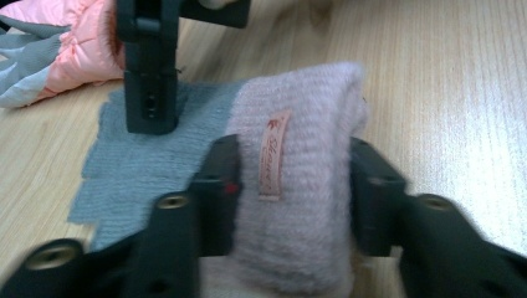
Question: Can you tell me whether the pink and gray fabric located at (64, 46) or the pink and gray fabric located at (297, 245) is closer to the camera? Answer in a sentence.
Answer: Between the pink and gray fabric located at (297, 245) and the pink and gray fabric located at (64, 46), the nearer to the camera turns out to be the pink and gray fabric located at (297, 245).

